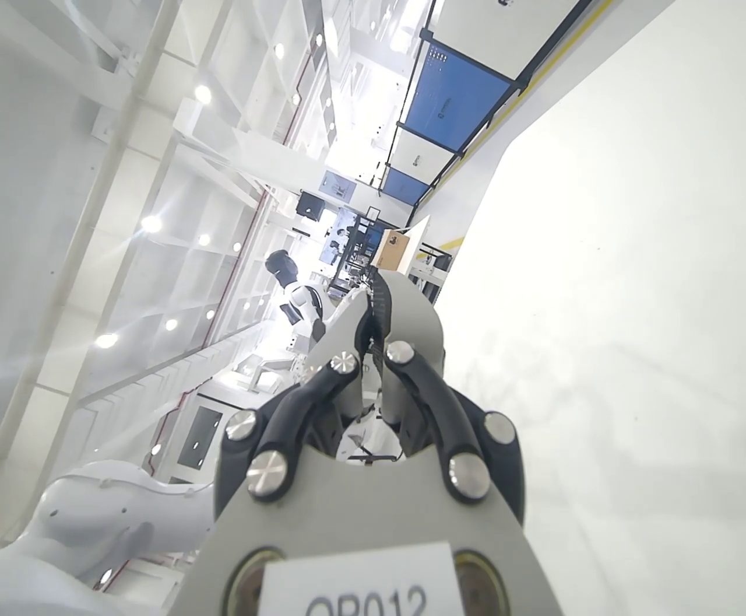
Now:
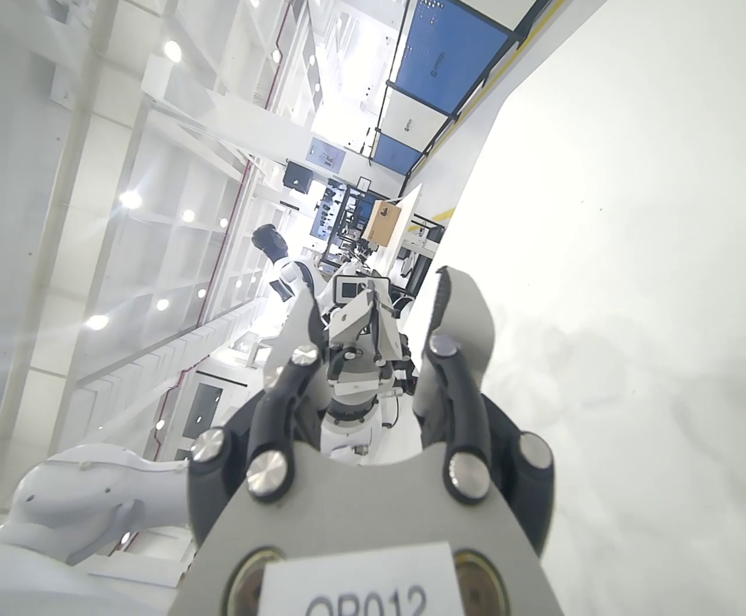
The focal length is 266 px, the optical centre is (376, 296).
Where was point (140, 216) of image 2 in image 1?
[159, 239]
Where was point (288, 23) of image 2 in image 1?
[308, 71]
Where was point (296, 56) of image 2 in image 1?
[314, 99]
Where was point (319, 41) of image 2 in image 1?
[335, 86]
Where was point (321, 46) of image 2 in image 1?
[337, 90]
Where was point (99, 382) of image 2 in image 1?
[101, 401]
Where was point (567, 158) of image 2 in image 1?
[571, 202]
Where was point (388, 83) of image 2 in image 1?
[398, 123]
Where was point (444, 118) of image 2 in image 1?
[450, 154]
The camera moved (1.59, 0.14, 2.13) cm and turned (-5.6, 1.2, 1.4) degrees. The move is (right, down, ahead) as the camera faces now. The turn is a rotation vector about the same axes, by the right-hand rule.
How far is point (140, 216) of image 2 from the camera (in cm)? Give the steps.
In image 1: (159, 239)
Lens distortion: small
Without the rotation = (159, 239) rotated by (5.6, -1.2, -1.4) degrees = (142, 216)
Disparity in x = 142 - 140 = 2 px, too small to triangulate
Depth by eye ≈ 338.8 cm
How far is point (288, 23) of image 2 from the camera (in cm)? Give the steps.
In image 1: (308, 71)
Lens distortion: small
Without the rotation = (308, 71) rotated by (5.6, -1.2, -1.4) degrees = (289, 23)
Disparity in x = 289 - 288 = 1 px, too small to triangulate
Depth by eye ≈ 441.6 cm
